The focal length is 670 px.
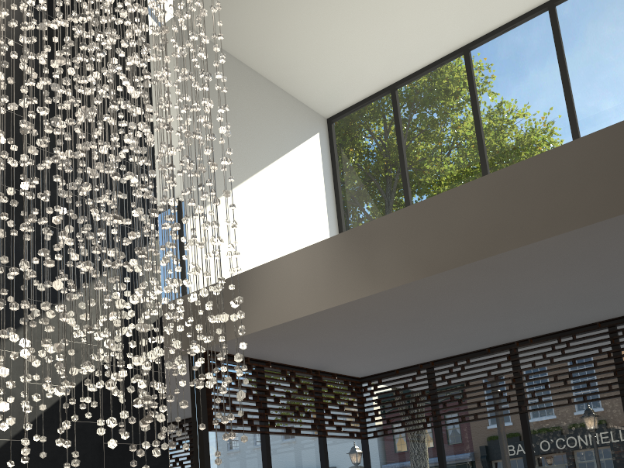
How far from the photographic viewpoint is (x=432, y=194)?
23.3 ft

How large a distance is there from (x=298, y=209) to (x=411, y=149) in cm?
136

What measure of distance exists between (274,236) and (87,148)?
3.56 metres

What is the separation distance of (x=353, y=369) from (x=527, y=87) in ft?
10.4

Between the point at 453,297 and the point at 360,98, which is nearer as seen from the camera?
the point at 453,297

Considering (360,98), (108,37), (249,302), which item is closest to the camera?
(108,37)

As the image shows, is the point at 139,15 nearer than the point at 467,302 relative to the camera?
No

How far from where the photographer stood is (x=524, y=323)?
5.45 m

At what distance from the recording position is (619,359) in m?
5.47

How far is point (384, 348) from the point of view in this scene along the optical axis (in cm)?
581

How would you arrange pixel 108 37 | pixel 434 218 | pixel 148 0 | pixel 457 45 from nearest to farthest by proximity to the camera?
pixel 108 37, pixel 434 218, pixel 148 0, pixel 457 45

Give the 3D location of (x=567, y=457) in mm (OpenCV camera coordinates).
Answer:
(2201, 1898, 5494)

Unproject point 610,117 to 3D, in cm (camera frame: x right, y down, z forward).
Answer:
(261, -98, 619)

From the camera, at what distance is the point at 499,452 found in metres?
5.86

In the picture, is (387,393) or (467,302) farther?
(387,393)

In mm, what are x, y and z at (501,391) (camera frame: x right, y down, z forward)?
(1735, 1421, 5943)

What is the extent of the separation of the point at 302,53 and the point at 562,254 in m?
4.02

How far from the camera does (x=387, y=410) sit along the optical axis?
670 cm

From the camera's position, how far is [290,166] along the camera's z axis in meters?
7.35

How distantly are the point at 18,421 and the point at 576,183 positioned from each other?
3.55 m

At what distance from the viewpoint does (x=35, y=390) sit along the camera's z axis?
13.6 ft

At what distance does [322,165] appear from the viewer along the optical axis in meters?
7.88

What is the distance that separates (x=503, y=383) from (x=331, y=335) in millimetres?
1897
